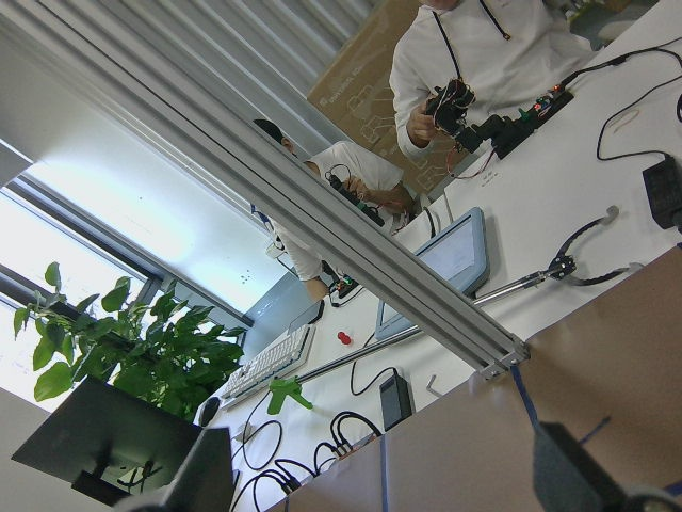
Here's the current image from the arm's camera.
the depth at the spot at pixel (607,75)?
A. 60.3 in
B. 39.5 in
B. 39.5 in
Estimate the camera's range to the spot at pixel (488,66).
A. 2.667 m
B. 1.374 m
B. 1.374 m
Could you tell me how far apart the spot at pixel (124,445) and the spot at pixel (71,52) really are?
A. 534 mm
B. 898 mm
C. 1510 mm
B. 898 mm
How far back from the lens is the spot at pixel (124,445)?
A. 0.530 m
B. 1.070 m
B. 1.070 m
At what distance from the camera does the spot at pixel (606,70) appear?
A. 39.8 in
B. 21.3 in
A. 39.8 in
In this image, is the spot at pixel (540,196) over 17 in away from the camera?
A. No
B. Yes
B. Yes
